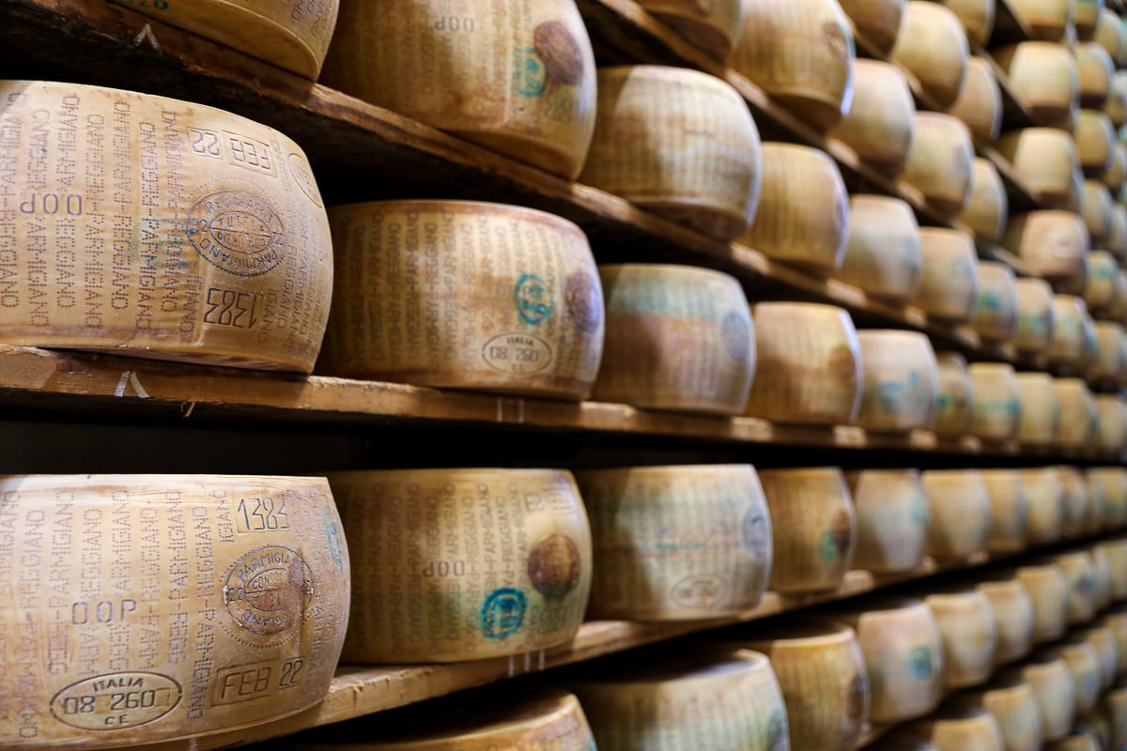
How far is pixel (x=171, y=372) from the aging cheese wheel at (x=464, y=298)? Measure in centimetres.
54.6

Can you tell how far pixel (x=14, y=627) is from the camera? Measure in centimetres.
188.5

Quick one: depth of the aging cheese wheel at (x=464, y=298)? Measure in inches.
97.2

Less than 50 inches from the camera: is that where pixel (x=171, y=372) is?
No

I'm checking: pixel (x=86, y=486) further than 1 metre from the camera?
Yes

